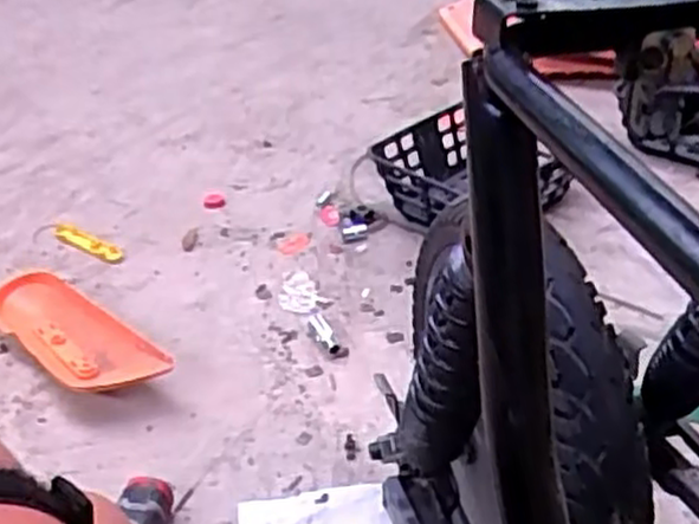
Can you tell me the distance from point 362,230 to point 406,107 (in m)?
0.39

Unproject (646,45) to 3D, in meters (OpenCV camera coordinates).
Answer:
(0.140, -0.102, 0.412)

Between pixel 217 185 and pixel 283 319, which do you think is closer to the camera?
pixel 283 319

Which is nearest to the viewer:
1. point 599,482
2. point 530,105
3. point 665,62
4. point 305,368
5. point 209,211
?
point 530,105

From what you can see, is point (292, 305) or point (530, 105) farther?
point (292, 305)

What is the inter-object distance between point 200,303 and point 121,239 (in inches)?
7.60

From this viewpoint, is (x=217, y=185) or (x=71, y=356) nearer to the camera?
(x=71, y=356)

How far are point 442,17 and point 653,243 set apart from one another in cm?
153.8

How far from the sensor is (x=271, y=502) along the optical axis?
95.1 centimetres

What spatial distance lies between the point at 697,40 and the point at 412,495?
39.3 cm

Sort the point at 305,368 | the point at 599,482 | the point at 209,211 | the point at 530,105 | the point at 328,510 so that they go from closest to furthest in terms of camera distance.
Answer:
1. the point at 530,105
2. the point at 599,482
3. the point at 328,510
4. the point at 305,368
5. the point at 209,211

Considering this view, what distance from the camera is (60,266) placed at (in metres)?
1.28

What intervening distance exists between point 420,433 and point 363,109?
41.01 inches

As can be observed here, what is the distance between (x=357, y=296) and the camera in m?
1.22

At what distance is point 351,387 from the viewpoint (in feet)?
3.56

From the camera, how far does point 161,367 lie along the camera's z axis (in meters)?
1.07

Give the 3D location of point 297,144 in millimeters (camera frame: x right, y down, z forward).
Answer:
(-90, -202, 1534)

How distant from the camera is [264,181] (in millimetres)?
1435

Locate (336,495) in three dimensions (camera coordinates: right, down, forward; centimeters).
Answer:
(-1.4, 25.0, 95.8)

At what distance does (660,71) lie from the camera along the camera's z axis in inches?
16.41

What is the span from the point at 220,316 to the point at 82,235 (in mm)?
266

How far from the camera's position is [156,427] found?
1050mm

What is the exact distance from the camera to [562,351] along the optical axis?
22.50 inches
